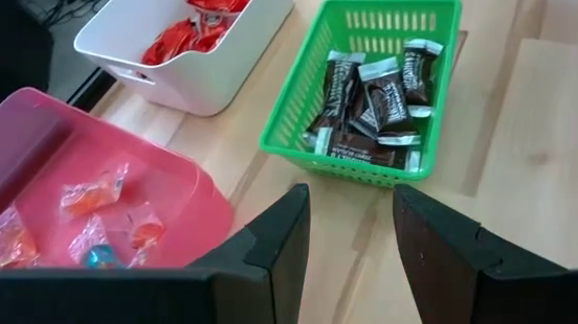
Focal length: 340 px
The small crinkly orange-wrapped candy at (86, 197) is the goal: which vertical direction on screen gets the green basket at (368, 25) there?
down
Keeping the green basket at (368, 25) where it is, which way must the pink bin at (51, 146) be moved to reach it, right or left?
right
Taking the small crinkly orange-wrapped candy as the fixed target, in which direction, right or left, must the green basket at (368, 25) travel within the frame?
left
